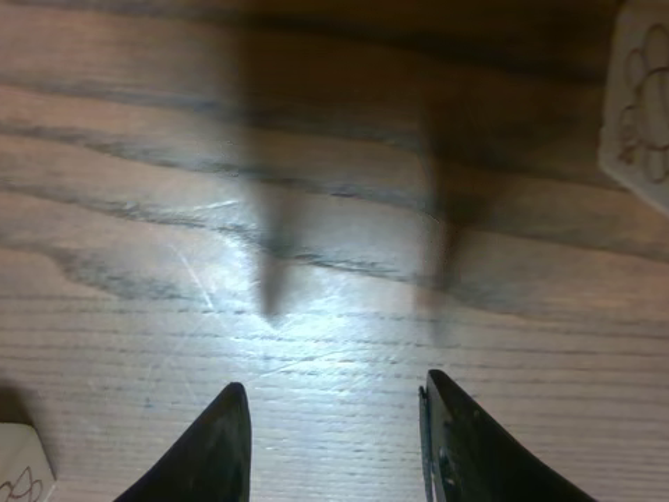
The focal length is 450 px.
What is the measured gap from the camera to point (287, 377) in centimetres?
11.9

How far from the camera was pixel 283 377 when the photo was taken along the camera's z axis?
11.9 centimetres

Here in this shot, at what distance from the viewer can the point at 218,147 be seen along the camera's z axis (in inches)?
3.50

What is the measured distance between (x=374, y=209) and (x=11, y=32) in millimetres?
75

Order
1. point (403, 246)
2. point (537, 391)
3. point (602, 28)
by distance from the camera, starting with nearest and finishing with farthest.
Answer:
point (602, 28)
point (403, 246)
point (537, 391)

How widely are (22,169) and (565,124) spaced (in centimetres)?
10.8

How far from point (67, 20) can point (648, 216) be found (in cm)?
11.9

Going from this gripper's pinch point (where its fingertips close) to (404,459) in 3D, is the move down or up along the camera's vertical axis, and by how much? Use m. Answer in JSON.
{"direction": "down", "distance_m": 0.028}

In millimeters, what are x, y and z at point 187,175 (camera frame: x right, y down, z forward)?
(-30, -16, 92)

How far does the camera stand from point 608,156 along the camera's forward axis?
0.280 feet

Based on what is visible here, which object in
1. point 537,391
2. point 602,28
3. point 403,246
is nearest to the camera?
point 602,28

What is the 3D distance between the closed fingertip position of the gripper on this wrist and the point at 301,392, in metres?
0.028

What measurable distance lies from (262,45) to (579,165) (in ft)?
0.213

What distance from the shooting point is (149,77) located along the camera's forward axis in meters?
0.082

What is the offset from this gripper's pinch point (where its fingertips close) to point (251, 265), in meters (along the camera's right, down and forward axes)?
(-0.016, -0.031, 0.007)

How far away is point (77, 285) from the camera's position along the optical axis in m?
0.106

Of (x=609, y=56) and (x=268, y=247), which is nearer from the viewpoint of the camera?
(x=609, y=56)

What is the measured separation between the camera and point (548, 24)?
0.078 m

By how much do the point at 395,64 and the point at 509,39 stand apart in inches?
0.79

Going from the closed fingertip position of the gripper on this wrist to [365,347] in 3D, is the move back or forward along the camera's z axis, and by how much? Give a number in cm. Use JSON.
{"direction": "forward", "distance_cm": 1.9}

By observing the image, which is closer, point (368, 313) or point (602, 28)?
point (602, 28)

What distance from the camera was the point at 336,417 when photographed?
127 mm

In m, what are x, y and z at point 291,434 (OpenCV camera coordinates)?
(-0.012, 0.053, 0.131)

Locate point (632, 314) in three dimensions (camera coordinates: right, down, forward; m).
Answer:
(0.070, 0.015, 0.108)

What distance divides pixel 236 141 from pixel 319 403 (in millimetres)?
74

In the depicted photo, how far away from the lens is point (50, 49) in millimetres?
80

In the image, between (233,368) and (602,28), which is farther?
(233,368)
